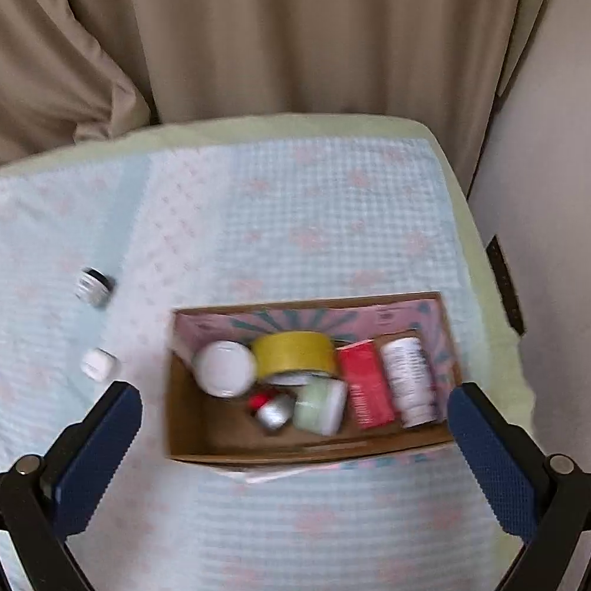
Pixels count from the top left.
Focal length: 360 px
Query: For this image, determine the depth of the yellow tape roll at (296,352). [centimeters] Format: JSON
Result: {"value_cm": 38.2}
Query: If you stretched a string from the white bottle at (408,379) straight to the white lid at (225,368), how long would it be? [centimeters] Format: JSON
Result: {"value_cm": 21.1}
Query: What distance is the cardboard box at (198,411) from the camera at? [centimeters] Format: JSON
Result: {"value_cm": 41.3}
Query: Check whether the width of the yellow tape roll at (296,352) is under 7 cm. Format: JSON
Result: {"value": true}
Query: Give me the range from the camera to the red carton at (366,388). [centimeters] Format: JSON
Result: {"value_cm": 39.7}
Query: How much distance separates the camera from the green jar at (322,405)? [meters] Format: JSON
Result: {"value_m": 0.369}
